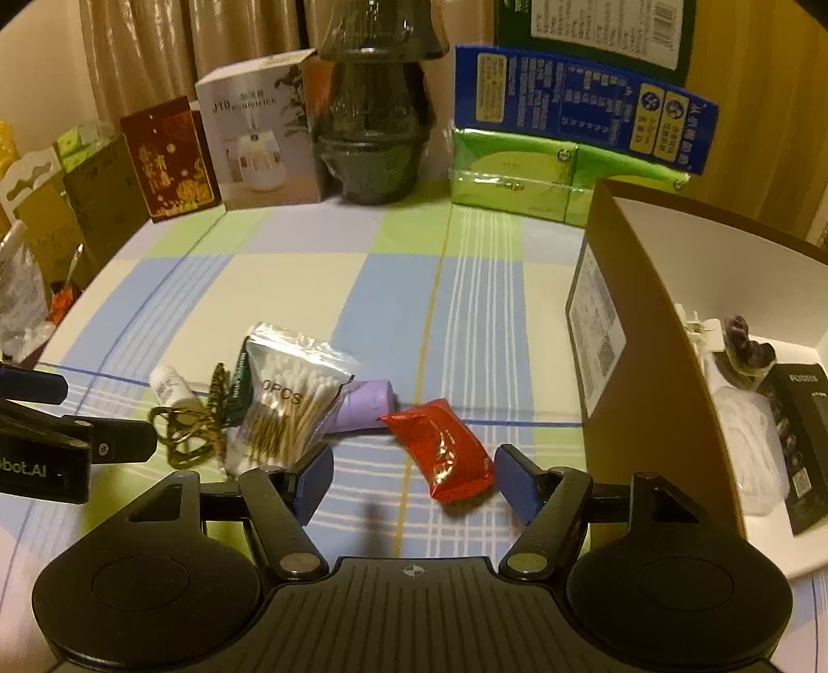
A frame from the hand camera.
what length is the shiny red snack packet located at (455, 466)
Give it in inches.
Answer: 2.2 in
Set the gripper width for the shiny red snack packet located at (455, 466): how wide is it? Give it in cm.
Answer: 3.2 cm
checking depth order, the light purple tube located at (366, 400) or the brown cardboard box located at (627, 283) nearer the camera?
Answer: the brown cardboard box
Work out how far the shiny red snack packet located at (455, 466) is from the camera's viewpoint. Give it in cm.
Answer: 18.1 cm
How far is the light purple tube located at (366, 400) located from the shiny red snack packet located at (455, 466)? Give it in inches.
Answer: 2.4 in
